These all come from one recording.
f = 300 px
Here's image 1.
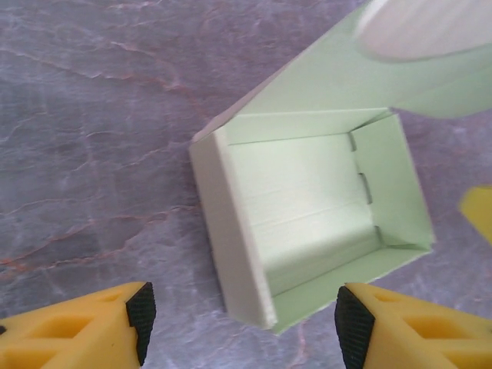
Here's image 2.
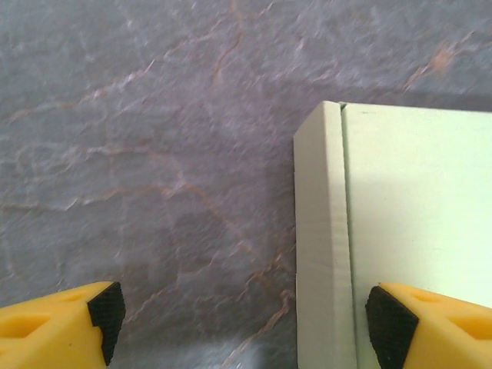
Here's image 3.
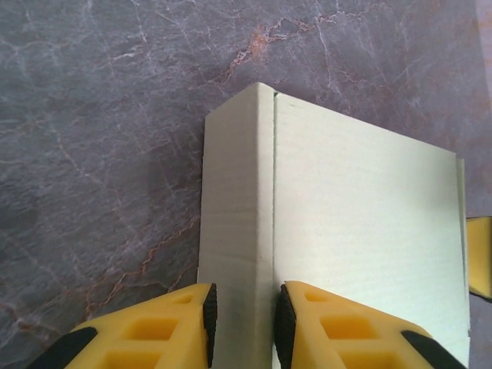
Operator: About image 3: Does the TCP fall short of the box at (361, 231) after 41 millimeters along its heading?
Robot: no
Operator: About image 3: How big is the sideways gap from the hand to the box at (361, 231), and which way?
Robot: It comes to 45 millimeters to the right.
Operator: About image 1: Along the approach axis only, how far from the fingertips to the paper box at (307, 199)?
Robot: 121 millimeters or so.
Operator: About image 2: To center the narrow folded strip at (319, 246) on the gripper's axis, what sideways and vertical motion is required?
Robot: Just 26 millimeters to the right and 5 millimeters up.
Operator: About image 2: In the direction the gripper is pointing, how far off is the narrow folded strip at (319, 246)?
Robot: About 20 millimeters.
